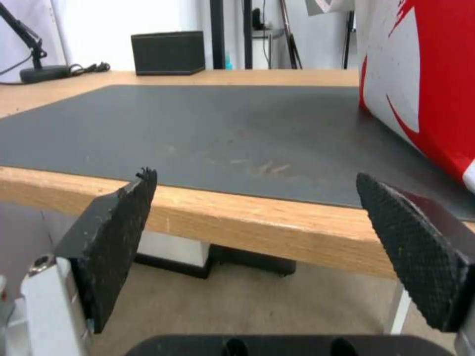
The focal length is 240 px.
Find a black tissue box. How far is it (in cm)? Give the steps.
Position in the image: (166, 53)
Edges: (133, 56), (203, 51)
Apparent size = √((203 - 133)² + (56 - 51)²) = 70 px
True size ≈ 22.6 cm
Distance from the camera = focal length × true size / apparent size = 240 × 22.6 / 70 = 77.5 cm
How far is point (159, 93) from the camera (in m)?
0.55
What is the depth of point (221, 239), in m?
0.20
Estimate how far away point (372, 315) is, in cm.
106.4
